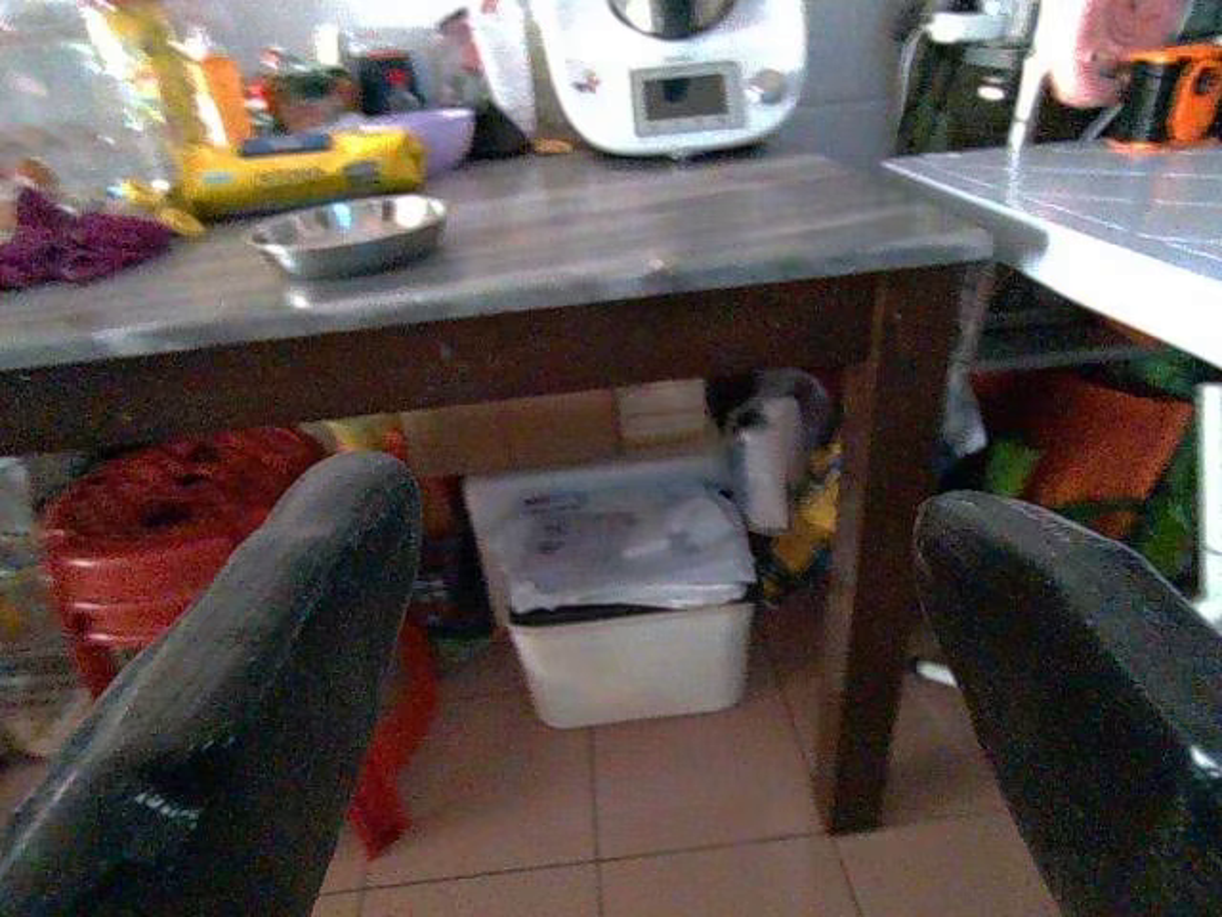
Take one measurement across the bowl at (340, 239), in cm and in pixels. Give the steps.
Actual size ~ 12.8 cm
Edges: (263, 253), (443, 222)
Size in pixels = sqrt((443 - 263)**2 + (253 - 222)**2) = 183 px
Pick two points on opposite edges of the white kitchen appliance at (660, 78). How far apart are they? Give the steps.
Actual size ~ 27.3 cm
Edges: (550, 78), (802, 78)
Size in pixels = 802 - 550 = 252 px
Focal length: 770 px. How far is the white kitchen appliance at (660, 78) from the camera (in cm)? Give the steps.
Distance = focal length * actual size / size in pixels = 770 * 27.3 / 252 = 83.4 cm
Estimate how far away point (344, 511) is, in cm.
8.2
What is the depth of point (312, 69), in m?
0.920
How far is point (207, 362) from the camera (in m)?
0.527
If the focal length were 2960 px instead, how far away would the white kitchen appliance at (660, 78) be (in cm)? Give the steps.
Distance = focal length * actual size / size in pixels = 2960 * 27.3 / 252 = 320.7 cm
